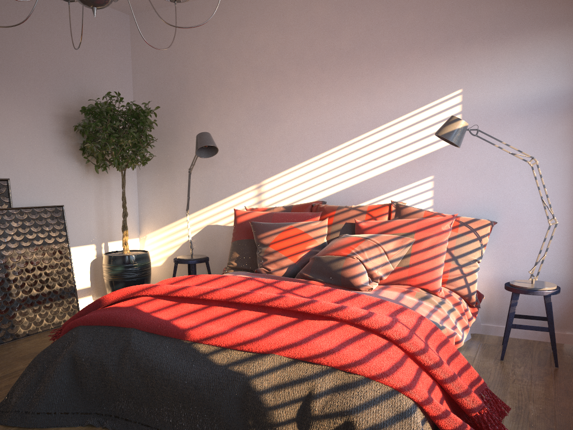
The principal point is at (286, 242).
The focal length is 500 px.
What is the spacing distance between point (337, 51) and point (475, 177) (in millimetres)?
1537

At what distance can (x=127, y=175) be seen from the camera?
16.9 feet

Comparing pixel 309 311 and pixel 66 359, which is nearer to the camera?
pixel 309 311

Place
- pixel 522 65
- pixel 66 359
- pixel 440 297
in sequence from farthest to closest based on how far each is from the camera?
pixel 522 65
pixel 440 297
pixel 66 359

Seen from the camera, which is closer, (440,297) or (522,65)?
(440,297)

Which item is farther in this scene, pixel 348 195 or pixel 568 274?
pixel 348 195

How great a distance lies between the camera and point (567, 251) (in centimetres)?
353

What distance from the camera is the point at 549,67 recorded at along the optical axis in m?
3.45

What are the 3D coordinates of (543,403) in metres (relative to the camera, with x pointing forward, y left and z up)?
(2.62, -1.36, -0.86)

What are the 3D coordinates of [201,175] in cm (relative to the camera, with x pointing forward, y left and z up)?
(489, 84, 66)

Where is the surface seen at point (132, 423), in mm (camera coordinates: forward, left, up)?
(2384, 742, -872)

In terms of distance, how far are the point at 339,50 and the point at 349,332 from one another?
2.80m

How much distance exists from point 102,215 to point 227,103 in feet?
5.40

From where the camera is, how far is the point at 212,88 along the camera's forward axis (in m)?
4.72

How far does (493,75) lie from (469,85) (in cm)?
17

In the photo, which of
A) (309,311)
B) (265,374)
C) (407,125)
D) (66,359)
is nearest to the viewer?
(265,374)

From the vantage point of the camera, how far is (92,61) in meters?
4.70

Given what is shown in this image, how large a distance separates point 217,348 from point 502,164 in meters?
2.59

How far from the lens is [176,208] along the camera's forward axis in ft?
16.7

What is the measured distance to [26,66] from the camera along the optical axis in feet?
13.5

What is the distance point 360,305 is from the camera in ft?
8.09

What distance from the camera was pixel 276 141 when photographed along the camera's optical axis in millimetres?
4478

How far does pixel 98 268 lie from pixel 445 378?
12.5 feet
